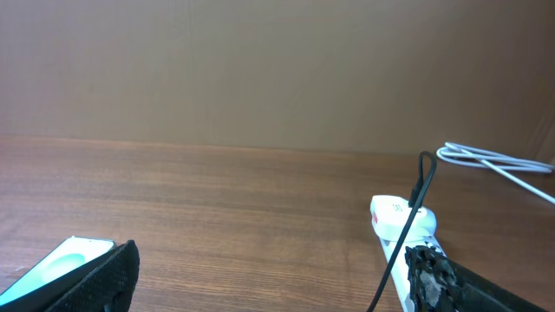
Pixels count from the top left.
**Question:** How far does the phone sit from the gripper fingertips?
A: 350 millimeters
B: 183 millimeters
C: 95 millimeters
D: 669 millimeters
**Answer:** A

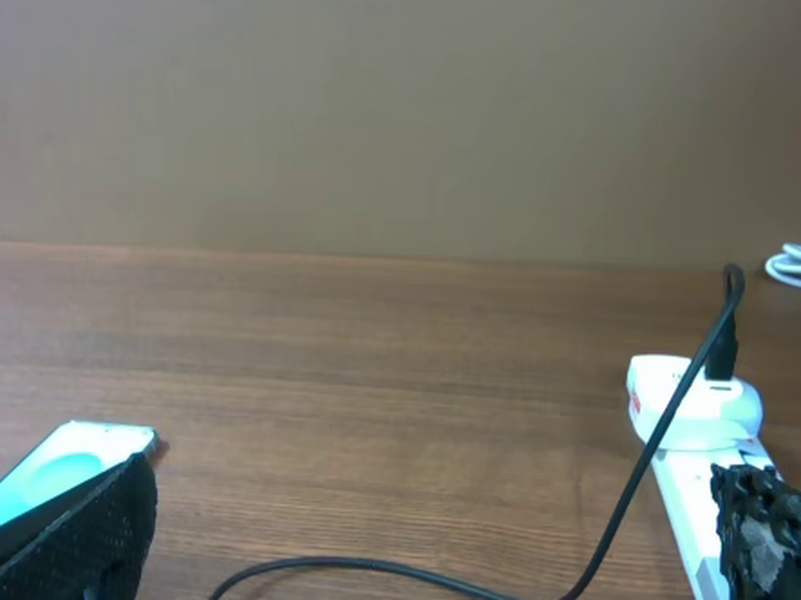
**Question:** How far does the phone sit from the gripper fingertips?
A: 239 millimeters
B: 345 millimeters
**Answer:** B

